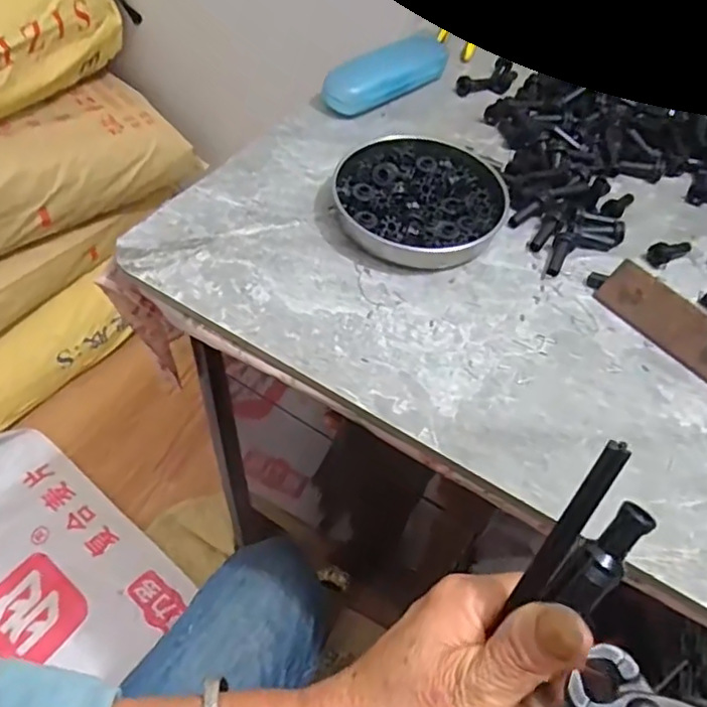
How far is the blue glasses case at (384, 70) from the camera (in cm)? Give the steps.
Endpoints: (322, 101), (446, 48)
Real size ≈ 13.5 cm
Apparent size = √((446 - 322)² + (101 - 48)²) = 135 px
Focal length ≈ 630 px
Depth = focal length · real size / apparent size = 630 · 13.5 / 135 = 63.0 cm
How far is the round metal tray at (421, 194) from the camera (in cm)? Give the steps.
Endpoints: (334, 202), (510, 202)
Real size ≈ 14.5 cm
Apparent size = 510 - 334 = 176 px
Depth = focal length · real size / apparent size = 630 · 14.5 / 176 = 51.9 cm
